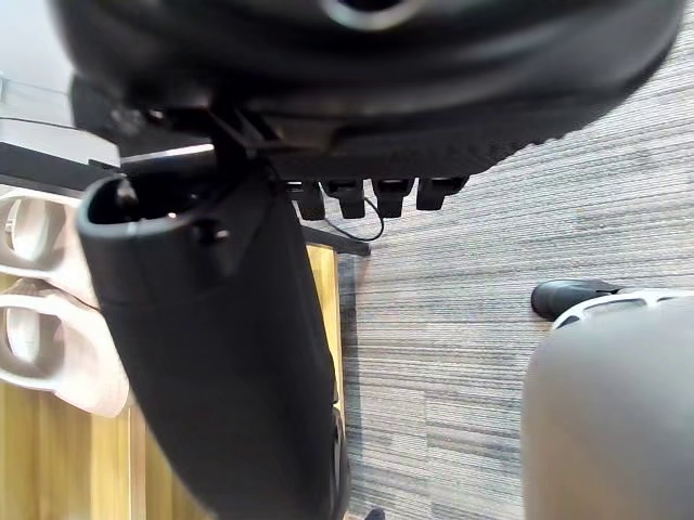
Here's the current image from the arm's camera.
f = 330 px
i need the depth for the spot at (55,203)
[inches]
About 12.0in
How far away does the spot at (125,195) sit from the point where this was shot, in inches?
About 2.2in
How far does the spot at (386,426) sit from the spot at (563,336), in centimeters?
About 57.1cm
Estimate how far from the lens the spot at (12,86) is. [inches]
About 34.1in
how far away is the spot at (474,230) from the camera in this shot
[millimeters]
About 595mm
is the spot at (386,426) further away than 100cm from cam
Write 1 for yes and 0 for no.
0
